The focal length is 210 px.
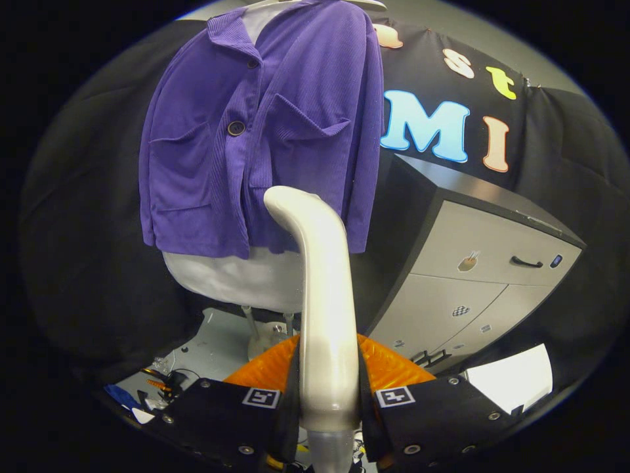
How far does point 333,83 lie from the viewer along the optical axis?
0.21 metres

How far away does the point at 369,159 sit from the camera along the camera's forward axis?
0.883ft

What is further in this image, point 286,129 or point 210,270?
point 210,270

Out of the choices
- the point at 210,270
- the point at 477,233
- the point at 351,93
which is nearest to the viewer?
the point at 351,93

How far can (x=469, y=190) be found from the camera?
0.26 metres

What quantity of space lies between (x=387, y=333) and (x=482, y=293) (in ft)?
0.81

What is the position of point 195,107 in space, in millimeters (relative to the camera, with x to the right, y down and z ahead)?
(-173, -211, 215)

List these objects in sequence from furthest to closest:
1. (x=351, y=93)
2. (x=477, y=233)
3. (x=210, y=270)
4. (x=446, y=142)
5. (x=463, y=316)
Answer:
1. (x=446, y=142)
2. (x=463, y=316)
3. (x=210, y=270)
4. (x=477, y=233)
5. (x=351, y=93)

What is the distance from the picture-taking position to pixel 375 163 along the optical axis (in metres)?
0.27

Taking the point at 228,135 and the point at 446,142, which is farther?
the point at 446,142

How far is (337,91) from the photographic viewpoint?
212 millimetres

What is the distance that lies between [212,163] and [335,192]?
16.7 cm

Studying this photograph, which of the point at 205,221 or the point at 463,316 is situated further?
the point at 463,316

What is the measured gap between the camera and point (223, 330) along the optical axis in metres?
1.14

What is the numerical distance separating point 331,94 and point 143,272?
3.081 ft

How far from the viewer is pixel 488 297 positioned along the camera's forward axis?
0.34 metres

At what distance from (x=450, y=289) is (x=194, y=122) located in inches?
20.80

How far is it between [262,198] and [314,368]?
0.21m

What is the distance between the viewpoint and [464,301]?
1.155 ft

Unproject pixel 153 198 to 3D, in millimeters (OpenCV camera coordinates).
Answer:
(-265, -74, 276)

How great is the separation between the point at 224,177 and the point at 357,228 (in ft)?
0.69

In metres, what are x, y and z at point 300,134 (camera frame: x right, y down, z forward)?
(-0.019, -0.138, 0.226)

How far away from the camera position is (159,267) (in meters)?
0.75
